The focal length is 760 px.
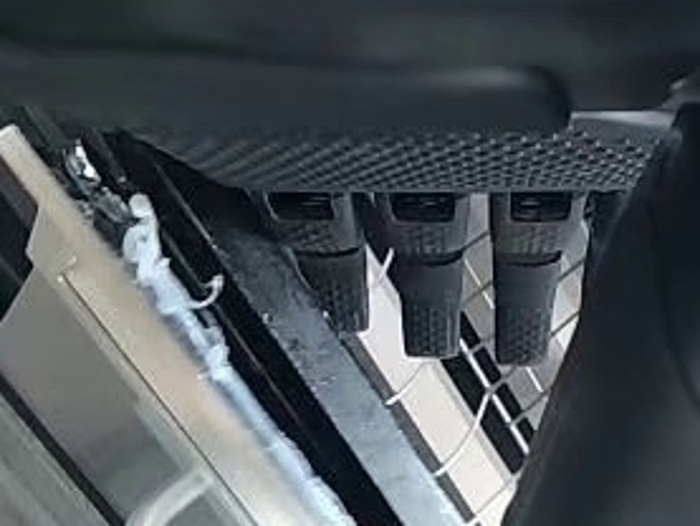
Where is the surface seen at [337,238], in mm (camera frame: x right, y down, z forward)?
(-2, -4, 139)

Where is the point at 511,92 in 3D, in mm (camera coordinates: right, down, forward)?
(12, -13, 58)

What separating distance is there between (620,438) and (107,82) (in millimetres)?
47

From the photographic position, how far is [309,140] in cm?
8.5

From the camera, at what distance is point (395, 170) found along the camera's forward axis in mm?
96

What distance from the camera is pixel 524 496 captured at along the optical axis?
0.071 m

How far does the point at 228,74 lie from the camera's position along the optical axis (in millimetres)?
60

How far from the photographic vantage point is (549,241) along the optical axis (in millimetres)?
137

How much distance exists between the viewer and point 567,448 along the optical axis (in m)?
0.064

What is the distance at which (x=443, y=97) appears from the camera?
60 mm

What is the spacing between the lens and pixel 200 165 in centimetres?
10.2

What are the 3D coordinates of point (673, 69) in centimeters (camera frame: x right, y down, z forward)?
(2.3, -1.4, 5.3)

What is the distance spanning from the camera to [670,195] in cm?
5.5

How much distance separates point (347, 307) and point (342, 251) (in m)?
0.019
